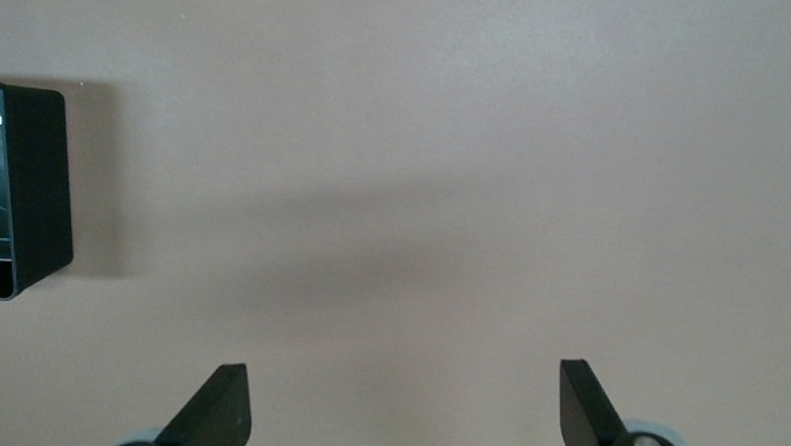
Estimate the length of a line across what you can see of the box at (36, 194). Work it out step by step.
True size ≈ 22.2 cm
Endpoints: (36, 88), (36, 282)
Size in the image = 282 − 88 = 194 px
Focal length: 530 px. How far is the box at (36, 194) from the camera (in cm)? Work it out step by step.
Depth = focal length × true size / size in the image = 530 × 22.2 / 194 = 60.6 cm
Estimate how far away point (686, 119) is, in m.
0.62
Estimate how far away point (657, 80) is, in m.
0.62
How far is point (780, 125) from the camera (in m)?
0.62
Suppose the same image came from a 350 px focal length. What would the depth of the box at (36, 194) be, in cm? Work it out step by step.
Depth = focal length × true size / size in the image = 350 × 22.2 / 194 = 40.1 cm
